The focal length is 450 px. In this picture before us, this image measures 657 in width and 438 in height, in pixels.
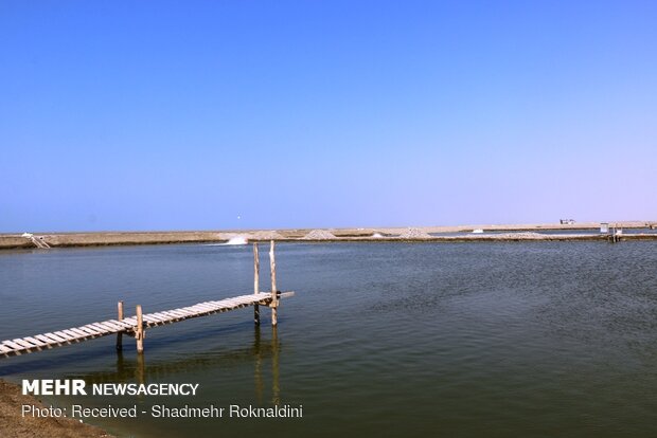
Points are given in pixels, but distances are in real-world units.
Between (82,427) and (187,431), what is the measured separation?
2.30 meters

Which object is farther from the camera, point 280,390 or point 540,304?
point 540,304

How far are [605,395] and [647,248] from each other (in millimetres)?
59496

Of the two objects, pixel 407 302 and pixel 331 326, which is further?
pixel 407 302

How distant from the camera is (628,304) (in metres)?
24.1

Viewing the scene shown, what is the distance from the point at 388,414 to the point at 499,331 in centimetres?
969

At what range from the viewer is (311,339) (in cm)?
1909

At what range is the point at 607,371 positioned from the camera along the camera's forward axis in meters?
14.1

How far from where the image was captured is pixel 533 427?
1049 centimetres

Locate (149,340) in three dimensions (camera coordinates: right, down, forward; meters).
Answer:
(-7.72, 5.25, 19.62)

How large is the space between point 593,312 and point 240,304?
17232mm

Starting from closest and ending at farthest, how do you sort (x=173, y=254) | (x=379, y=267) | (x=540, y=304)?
(x=540, y=304) → (x=379, y=267) → (x=173, y=254)

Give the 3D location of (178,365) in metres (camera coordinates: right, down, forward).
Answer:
(-5.30, 5.19, 16.05)

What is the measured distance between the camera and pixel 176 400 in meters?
12.8

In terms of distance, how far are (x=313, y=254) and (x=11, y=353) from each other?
5654 centimetres

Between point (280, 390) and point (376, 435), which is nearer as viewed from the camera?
point (376, 435)

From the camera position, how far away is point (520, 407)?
11.7 metres

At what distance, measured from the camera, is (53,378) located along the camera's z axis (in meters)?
14.7

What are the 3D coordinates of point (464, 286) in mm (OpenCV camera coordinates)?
(9640, 4764, 32125)

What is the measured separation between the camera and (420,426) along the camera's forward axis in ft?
35.5

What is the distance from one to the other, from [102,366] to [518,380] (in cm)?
1392

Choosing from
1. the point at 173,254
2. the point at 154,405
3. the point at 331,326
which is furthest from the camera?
the point at 173,254

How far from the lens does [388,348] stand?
17.3 metres
